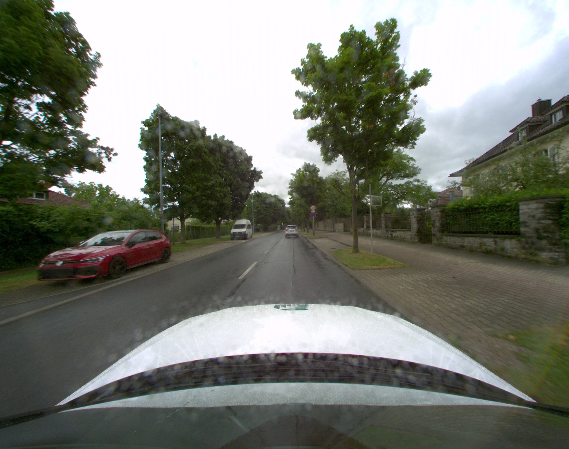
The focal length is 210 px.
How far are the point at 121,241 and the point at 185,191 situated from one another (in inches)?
348

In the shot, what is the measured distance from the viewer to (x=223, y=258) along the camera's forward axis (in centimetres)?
1035

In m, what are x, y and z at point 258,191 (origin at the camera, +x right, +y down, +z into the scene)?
(-7.58, -7.78, 52.88)

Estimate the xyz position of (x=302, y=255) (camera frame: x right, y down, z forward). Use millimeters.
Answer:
(711, 1626, 10725)

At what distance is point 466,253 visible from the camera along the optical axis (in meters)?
8.33

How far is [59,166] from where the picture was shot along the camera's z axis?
6947mm

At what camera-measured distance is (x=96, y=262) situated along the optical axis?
588cm

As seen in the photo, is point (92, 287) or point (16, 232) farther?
point (16, 232)

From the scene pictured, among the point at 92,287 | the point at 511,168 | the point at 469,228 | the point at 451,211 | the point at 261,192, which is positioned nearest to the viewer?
the point at 92,287

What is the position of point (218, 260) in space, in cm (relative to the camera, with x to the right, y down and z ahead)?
(-317, 167, 972)

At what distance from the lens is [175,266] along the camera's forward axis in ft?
27.4

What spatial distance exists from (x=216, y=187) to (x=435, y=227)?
15.5 meters

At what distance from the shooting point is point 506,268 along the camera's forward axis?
19.0 feet

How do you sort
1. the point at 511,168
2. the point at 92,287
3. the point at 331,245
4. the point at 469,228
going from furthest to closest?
the point at 331,245 → the point at 469,228 → the point at 511,168 → the point at 92,287

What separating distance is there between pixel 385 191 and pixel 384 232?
730 centimetres

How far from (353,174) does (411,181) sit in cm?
1883

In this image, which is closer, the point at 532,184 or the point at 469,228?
the point at 532,184

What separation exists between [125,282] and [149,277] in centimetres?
61

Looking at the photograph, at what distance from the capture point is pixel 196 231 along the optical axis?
101 ft

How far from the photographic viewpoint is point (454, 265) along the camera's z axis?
21.5ft

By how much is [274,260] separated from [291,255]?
1805 millimetres

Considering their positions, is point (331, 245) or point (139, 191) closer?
point (331, 245)

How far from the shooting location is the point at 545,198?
6.16 metres
